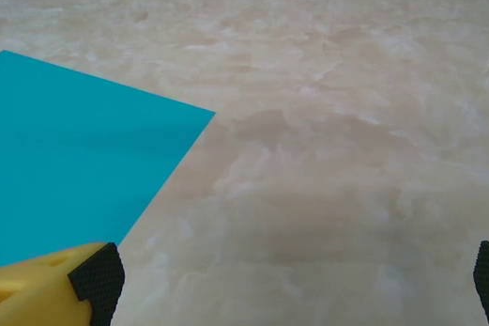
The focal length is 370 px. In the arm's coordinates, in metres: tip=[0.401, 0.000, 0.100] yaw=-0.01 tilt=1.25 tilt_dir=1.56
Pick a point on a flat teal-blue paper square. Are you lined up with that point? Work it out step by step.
Flat teal-blue paper square: at (72, 164)
Where the gripper would land if lowered vertically: below the image
Offset right in the image ~ -0.137 m
Offset up in the image ~ 0.099 m
Image right, in the arm's axes = (cos(yaw), sin(yaw)) = (cos(-0.01), sin(-0.01)) = (1.000, -0.010)
Image up, in the arm's axes = (-sin(yaw), cos(yaw)) = (0.010, 1.000)
Move = offset right * image right + offset up * image up = -0.137 * (1.000, -0.010) + 0.099 * (0.010, 1.000) = (-0.136, 0.100) m
Goal = tip + move = (0.401, 0.000) + (-0.136, 0.100) = (0.265, 0.100) m
Distance to move = sqrt((-0.136)**2 + 0.100**2) = 0.169 m
Lined up (within 0.02 m)? 0.169 >= 0.02, so no
